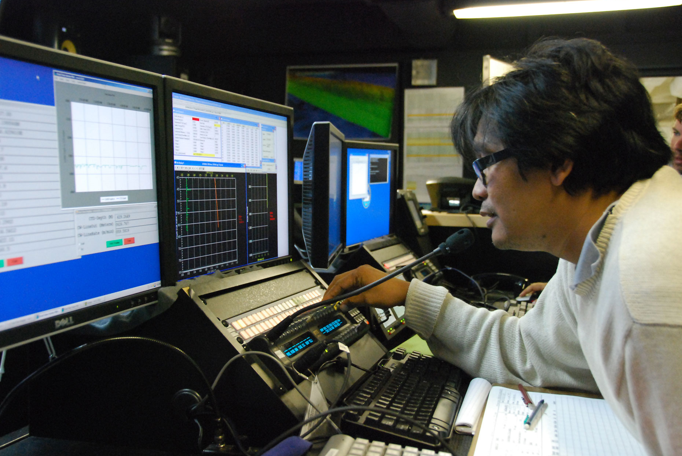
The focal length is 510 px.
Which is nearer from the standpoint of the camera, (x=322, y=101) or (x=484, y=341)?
(x=484, y=341)

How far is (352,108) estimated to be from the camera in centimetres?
430

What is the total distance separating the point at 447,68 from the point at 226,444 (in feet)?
12.5

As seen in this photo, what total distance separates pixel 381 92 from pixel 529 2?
1450mm

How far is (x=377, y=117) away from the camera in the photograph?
13.9ft

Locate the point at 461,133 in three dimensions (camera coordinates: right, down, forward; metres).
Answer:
(0.24, -0.19, 0.99)

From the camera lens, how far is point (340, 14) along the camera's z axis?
4279mm

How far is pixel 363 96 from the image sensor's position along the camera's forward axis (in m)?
4.26

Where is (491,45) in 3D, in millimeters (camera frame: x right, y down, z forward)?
(1180, -1437, 3978)

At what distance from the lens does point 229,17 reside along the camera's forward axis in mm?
4412

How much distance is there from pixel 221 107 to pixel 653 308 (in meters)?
0.77

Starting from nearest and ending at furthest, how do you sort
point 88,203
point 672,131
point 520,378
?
point 88,203
point 520,378
point 672,131

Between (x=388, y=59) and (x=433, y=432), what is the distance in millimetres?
3876

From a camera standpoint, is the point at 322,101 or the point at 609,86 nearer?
the point at 609,86

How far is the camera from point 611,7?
3056 millimetres

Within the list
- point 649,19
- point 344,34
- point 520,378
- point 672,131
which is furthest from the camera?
point 344,34

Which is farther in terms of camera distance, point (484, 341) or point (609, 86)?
point (484, 341)

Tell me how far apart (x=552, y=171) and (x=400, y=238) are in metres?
1.28

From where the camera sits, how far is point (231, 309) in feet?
2.98

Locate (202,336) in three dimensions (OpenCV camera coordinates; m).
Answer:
(-0.23, 0.18, 0.83)

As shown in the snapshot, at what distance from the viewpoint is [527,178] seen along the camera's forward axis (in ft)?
2.80

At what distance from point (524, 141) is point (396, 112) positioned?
3.47 meters

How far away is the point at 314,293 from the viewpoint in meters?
1.15
